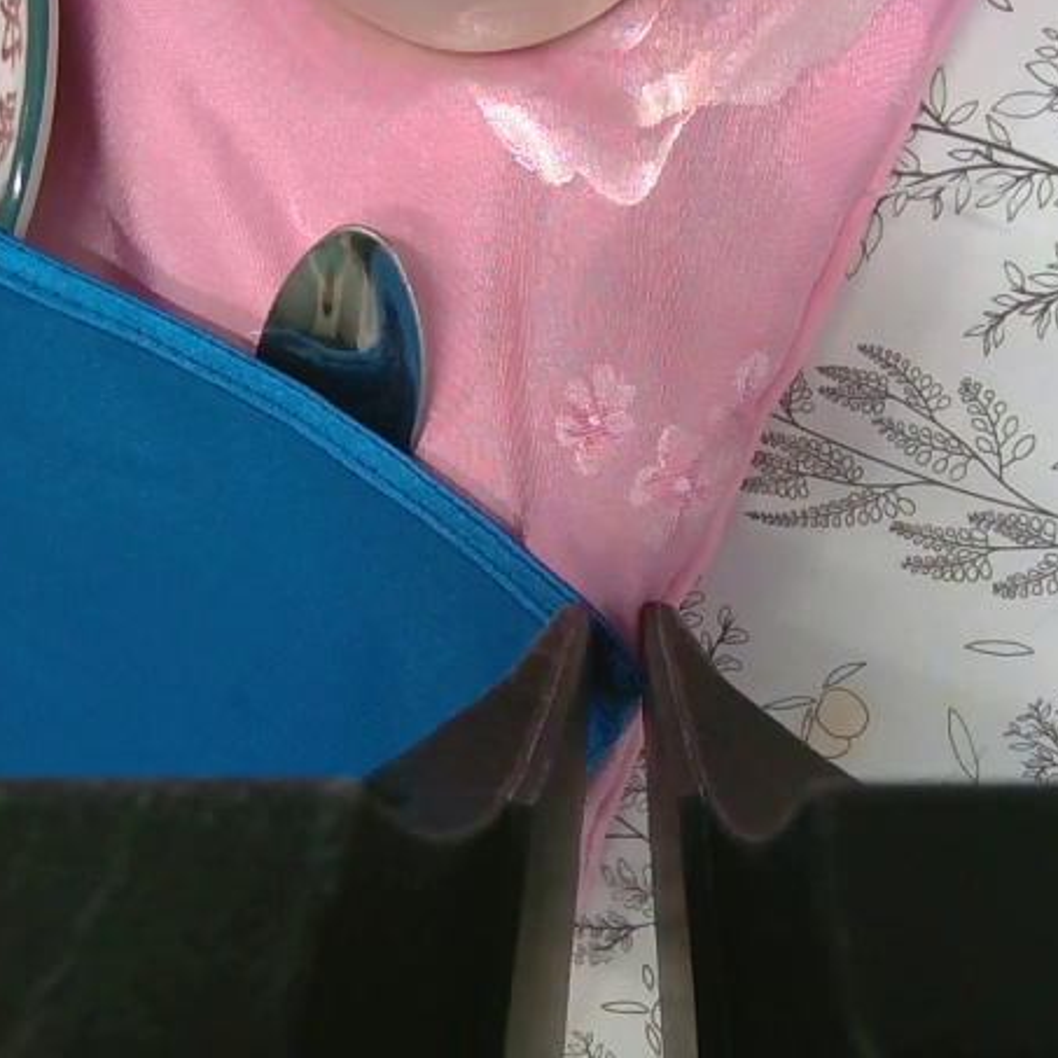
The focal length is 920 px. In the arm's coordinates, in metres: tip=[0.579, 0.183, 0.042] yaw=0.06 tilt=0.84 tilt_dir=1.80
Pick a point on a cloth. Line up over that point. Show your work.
Cloth: pixel (615, 204)
Going straight down, the gripper lands at: (626, 617)
Error right in the image ≈ -0.002 m
Error up in the image ≈ 0.069 m
Image right, in the arm's axes = (cos(yaw), sin(yaw)) = (cos(0.06), sin(0.06)) = (0.998, 0.060)
Image up, in the arm's axes = (-sin(yaw), cos(yaw)) = (-0.060, 0.998)
Move = error right * image right + error up * image up = -0.002 * (0.998, 0.060) + 0.069 * (-0.060, 0.998) = (-0.006, 0.069) m
Target = tip + move = (0.579, 0.183) + (-0.006, 0.069) = (0.573, 0.252) m
Distance to move = sqrt((-0.006)^2 + 0.069^2) = 0.069 m
Lined up before the move (within 0.02 m)? 0.069 >= 0.02, so no
